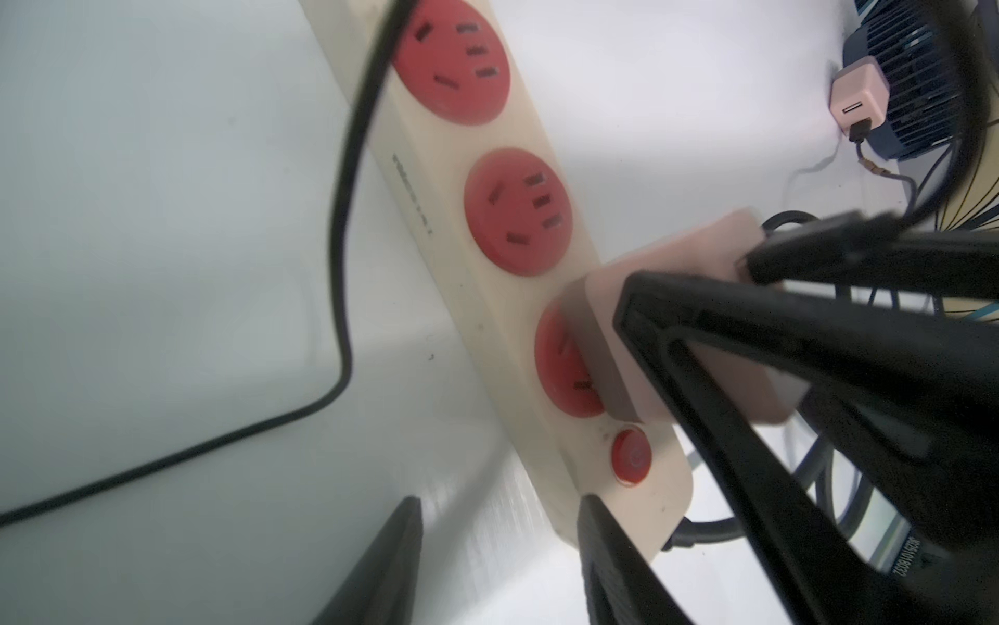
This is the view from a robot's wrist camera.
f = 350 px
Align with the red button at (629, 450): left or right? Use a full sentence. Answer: Compared with the jaws, the red button at (629, 450) is off to the right.
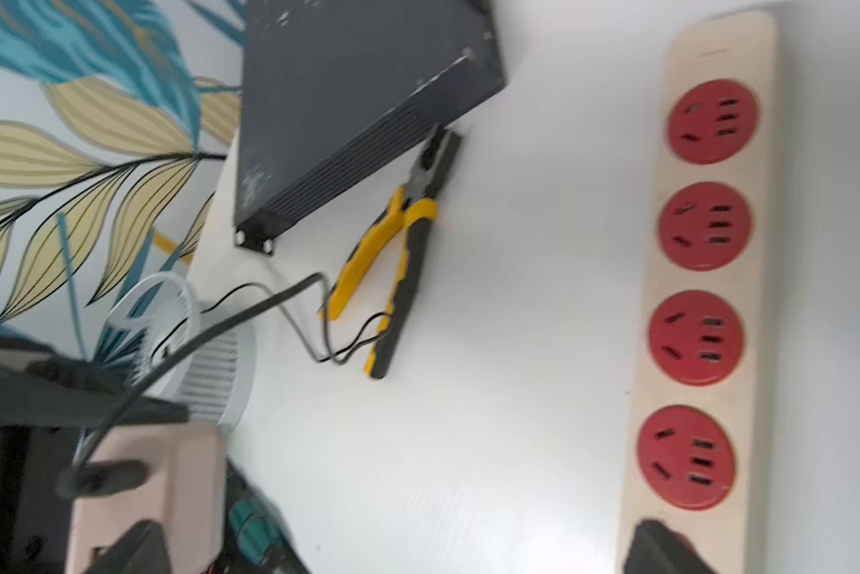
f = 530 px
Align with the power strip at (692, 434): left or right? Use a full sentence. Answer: Compared with the jaws, the power strip at (692, 434) is off to the right.
